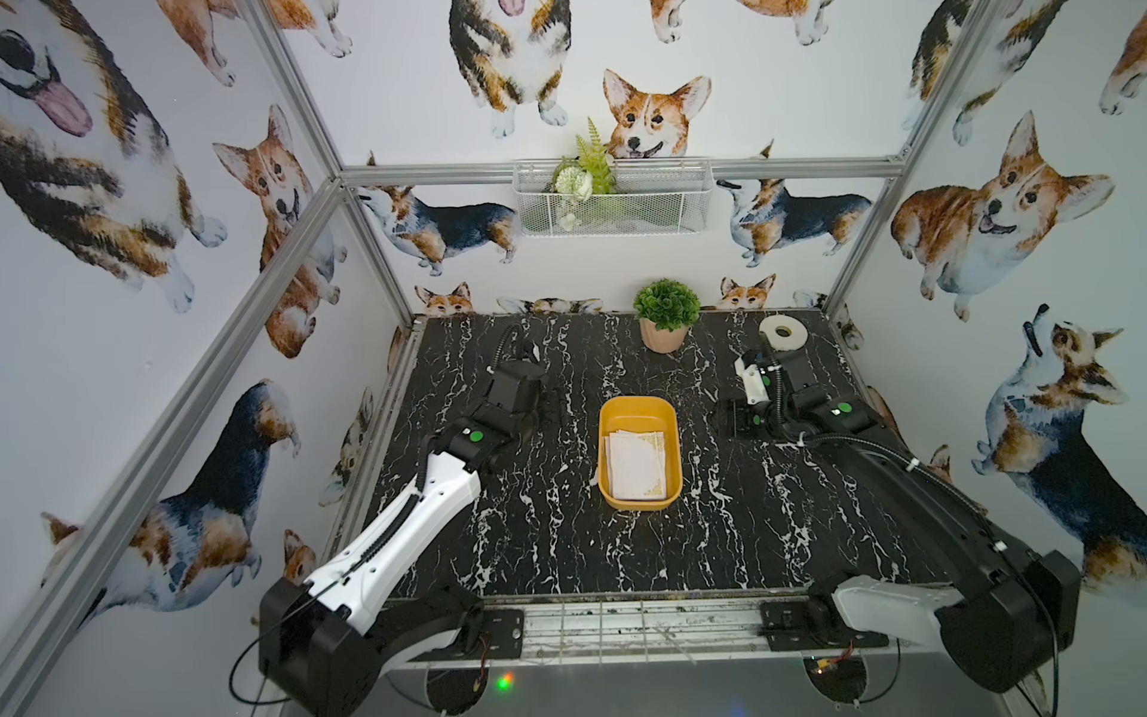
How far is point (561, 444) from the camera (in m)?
0.989
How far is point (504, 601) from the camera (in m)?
0.803
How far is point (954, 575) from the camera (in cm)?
44.3
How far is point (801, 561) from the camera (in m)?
0.830
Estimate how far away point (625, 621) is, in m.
0.771
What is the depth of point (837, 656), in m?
0.739
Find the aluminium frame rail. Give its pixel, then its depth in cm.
(356, 169), 93.7 cm
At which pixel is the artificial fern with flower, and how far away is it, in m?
(592, 171), 0.830 m
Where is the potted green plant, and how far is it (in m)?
(665, 308), 1.012 m
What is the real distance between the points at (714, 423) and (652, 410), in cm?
22.8
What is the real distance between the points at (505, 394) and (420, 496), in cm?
15.6
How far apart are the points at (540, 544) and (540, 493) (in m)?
0.099
